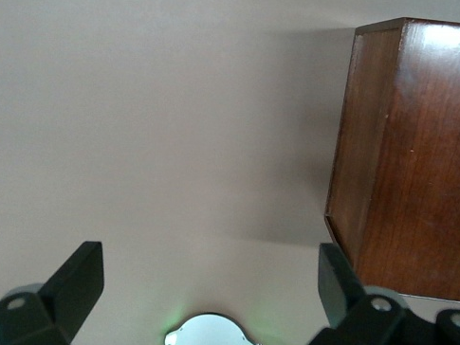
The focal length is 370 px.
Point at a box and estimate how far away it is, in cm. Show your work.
Pixel: (440, 167)
Edge pixels: (425, 295), (455, 23)
Size in the image = sqrt((455 - 425)^2 + (295 - 23)^2) = 274 px
Real size ≈ 33.7 cm
Distance = focal length * real size / size in the image = 370 * 33.7 / 274 = 45.5 cm
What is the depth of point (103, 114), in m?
0.670
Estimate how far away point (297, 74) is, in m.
0.635
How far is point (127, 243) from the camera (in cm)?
71.8
